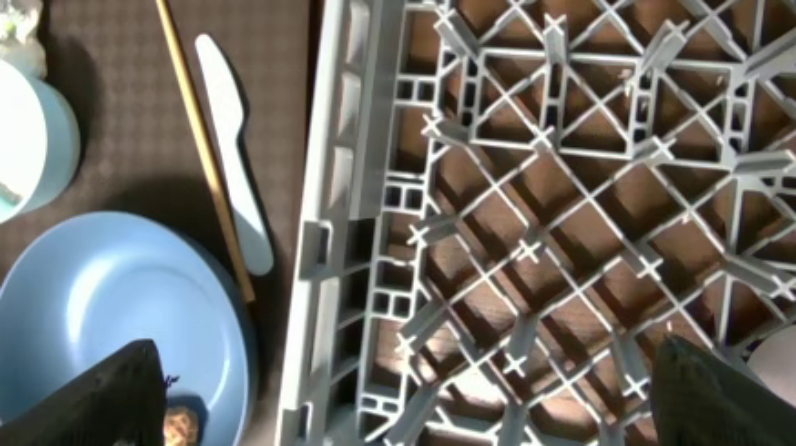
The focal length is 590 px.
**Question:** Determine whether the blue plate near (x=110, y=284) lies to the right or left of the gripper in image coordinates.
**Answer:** Left.

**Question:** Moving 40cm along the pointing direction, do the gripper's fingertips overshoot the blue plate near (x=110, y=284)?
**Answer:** Yes.

